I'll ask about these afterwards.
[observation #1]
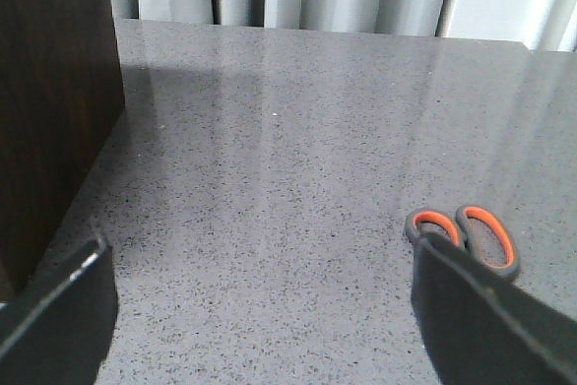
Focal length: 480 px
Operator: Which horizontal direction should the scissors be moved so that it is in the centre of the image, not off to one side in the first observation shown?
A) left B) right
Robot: A) left
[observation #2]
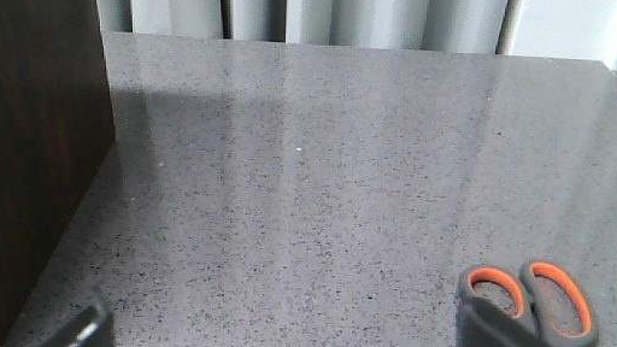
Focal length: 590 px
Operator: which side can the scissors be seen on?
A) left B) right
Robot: B) right
